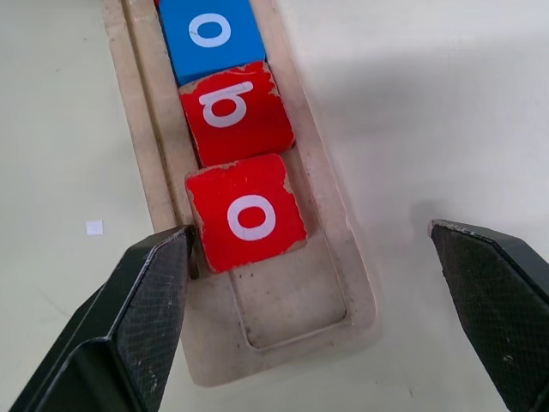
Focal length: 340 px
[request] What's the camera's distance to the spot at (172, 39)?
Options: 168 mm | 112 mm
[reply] 112 mm
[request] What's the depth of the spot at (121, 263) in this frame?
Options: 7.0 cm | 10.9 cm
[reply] 7.0 cm
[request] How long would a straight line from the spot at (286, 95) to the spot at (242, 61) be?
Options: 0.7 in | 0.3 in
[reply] 0.7 in
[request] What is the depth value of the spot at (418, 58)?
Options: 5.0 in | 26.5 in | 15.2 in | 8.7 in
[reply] 5.0 in
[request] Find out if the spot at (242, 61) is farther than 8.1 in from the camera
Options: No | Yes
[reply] No
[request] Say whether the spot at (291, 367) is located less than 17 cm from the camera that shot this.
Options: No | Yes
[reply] Yes
